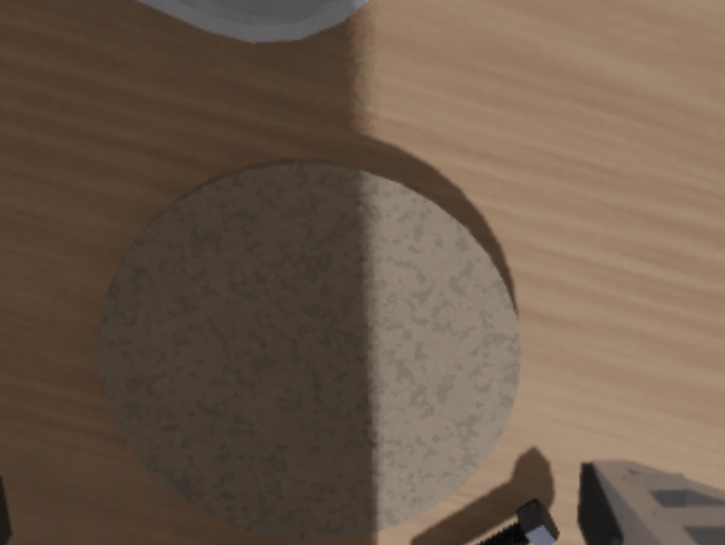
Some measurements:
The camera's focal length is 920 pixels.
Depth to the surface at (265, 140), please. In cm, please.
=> 17.2 cm or so.
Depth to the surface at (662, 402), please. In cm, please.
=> 19.3 cm or so.
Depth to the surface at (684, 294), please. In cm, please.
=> 18.4 cm or so.
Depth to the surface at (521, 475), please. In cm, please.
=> 20.1 cm or so.
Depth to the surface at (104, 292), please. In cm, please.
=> 18.4 cm or so.
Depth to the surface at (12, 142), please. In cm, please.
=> 17.3 cm or so.
